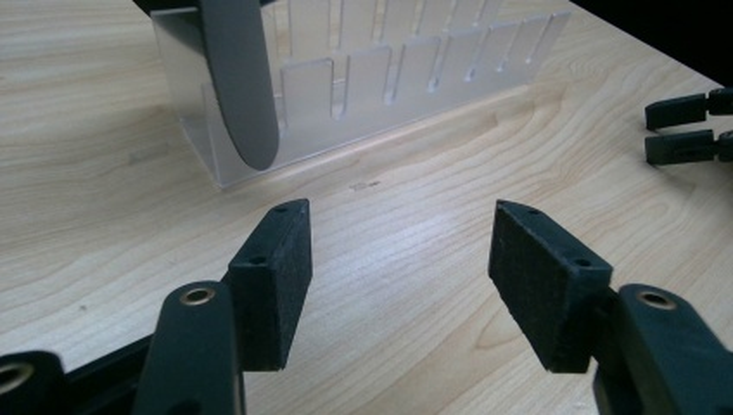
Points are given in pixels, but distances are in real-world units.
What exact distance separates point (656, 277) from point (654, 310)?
26.2cm

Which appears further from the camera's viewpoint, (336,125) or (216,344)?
(336,125)

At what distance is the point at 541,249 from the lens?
81 mm

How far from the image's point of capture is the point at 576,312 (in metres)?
0.07

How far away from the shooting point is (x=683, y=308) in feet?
0.21

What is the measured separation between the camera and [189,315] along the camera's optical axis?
0.206ft

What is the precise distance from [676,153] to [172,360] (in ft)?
1.37

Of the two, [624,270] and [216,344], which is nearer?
[216,344]

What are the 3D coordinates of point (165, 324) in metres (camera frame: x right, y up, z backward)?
(-0.033, -0.019, -0.061)

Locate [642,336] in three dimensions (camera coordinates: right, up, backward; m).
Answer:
(0.043, -0.020, -0.058)

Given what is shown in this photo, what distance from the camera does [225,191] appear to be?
0.25 metres

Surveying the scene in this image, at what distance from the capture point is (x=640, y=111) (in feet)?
1.36

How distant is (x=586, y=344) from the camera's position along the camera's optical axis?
0.248 feet

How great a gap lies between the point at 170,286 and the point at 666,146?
0.41 meters

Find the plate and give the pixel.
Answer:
(241, 78)

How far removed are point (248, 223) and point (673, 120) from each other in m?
0.42

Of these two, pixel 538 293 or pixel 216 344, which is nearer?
pixel 216 344

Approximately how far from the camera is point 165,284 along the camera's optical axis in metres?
0.20
